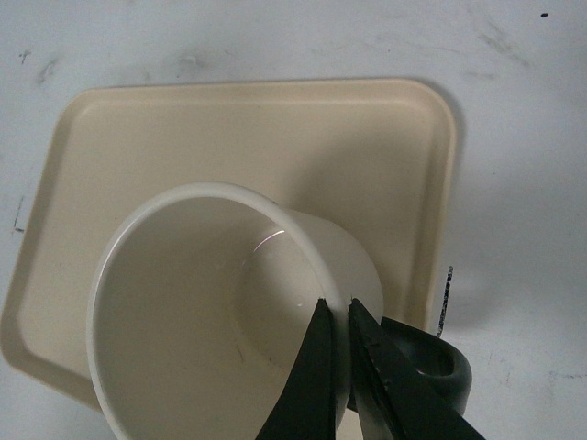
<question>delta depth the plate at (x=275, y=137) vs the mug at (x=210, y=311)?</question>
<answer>Around 1.8 inches</answer>
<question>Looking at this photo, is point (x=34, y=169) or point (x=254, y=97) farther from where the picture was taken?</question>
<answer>Point (x=34, y=169)</answer>
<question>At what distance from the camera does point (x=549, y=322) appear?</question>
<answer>Around 6.3 inches</answer>
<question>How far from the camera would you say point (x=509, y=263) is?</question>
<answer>Around 6.7 inches</answer>
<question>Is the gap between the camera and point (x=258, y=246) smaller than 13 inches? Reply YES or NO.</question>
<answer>YES</answer>
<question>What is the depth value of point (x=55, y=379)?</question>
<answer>Around 10.2 inches</answer>
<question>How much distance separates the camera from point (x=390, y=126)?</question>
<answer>Around 7.9 inches</answer>
